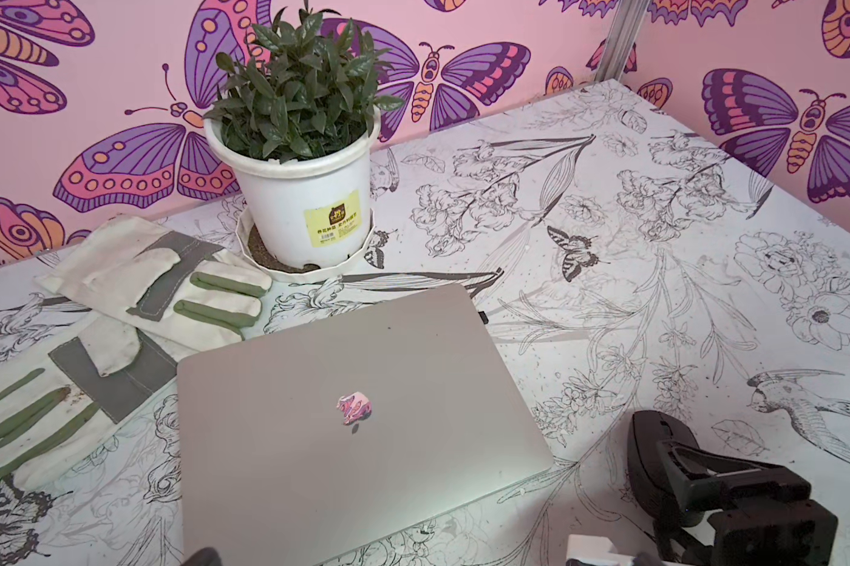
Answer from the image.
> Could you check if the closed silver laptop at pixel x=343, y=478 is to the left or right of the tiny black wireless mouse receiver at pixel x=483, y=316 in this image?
left
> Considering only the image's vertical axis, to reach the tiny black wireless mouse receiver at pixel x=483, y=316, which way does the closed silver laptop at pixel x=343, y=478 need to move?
up
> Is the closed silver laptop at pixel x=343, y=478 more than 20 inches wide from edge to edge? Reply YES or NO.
NO
